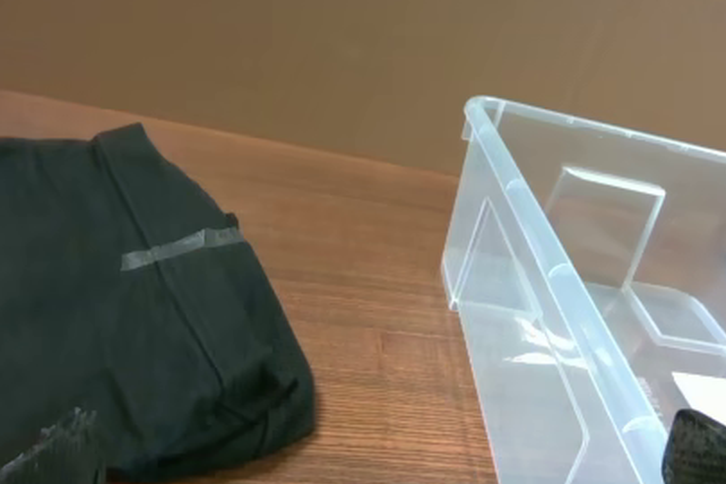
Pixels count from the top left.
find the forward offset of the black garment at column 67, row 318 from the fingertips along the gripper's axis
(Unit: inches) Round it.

About 6 in

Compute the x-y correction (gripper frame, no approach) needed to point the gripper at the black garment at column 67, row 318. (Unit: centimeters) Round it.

Left: 15 cm, then down: 9 cm

